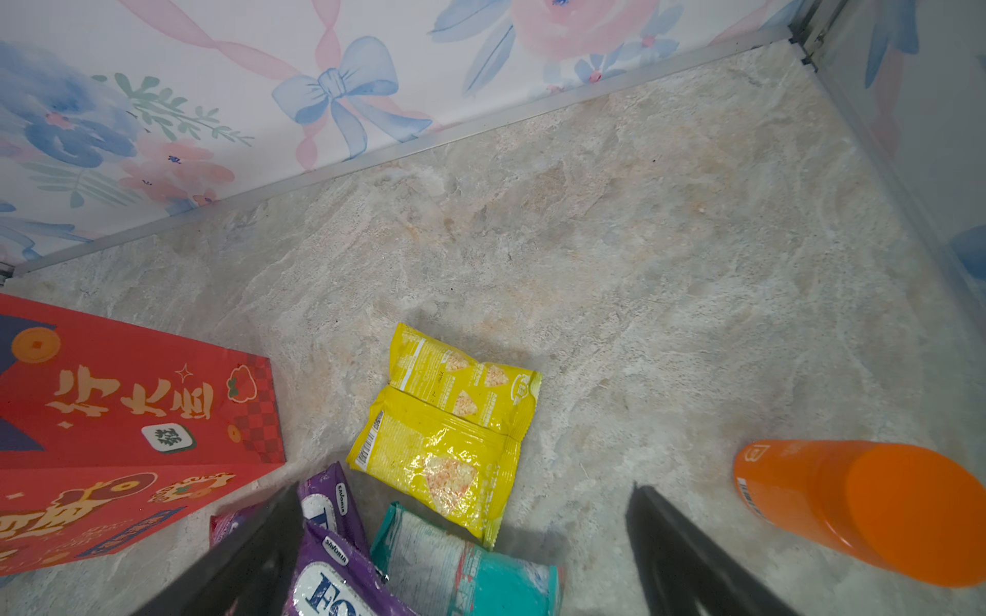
<question>Can you tell if your hand is to the left of the yellow packet seen at (450,463)? Write 1 for yes and 0 for no.</question>
<answer>0</answer>
<question>Is the Euclidean distance from the gripper fingertips to the purple packet seen at (337,584) greater than 10 cm? Write 1 for yes and 0 for no.</question>
<answer>1</answer>
<question>To get the yellow packet seen at (450,463) to the purple packet seen at (337,584), which way does it have to go in the frame: down or up?</question>
<answer>Down</answer>
